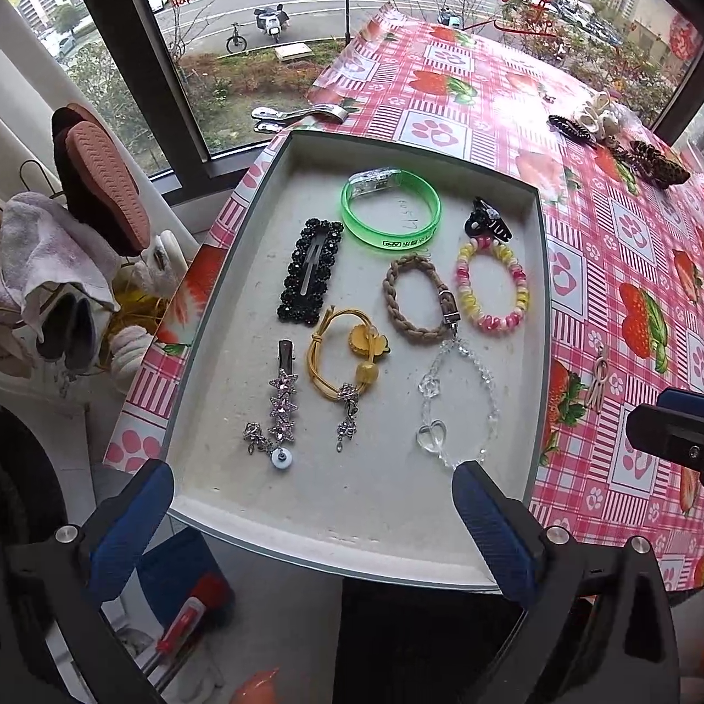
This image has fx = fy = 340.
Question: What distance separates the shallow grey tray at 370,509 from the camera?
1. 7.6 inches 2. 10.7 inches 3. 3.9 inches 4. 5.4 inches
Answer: 1.

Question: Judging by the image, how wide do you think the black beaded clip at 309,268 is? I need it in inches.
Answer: 1.1 inches

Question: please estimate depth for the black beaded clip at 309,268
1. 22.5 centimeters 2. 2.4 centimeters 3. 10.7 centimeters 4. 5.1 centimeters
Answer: 1.

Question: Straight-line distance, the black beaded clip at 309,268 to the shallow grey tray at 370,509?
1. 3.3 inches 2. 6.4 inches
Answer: 2.

